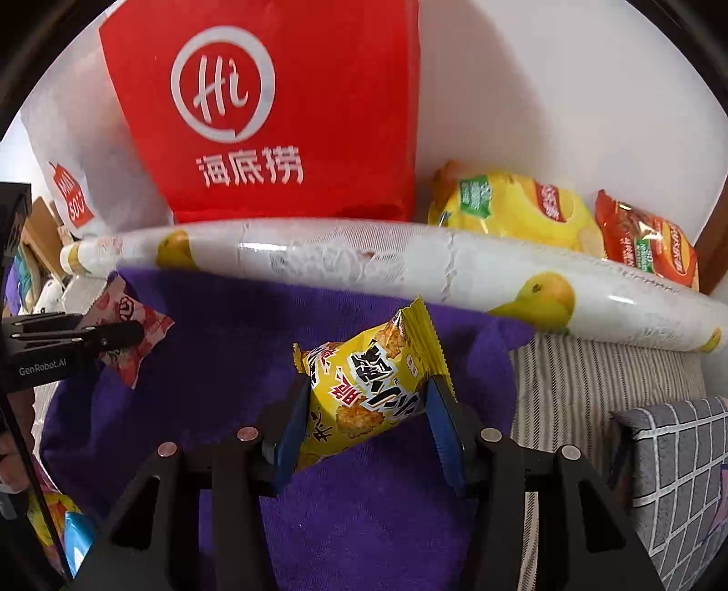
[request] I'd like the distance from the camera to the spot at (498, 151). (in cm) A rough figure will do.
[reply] Approximately 22cm
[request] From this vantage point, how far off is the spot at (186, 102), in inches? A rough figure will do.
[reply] Approximately 5in
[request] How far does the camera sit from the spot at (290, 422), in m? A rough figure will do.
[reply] Approximately 0.08m
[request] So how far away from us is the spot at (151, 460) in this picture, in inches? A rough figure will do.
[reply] Approximately 2in
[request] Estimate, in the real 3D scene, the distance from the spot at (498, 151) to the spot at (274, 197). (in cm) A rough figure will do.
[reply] Approximately 21cm
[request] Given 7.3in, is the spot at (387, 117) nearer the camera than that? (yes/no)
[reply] Yes
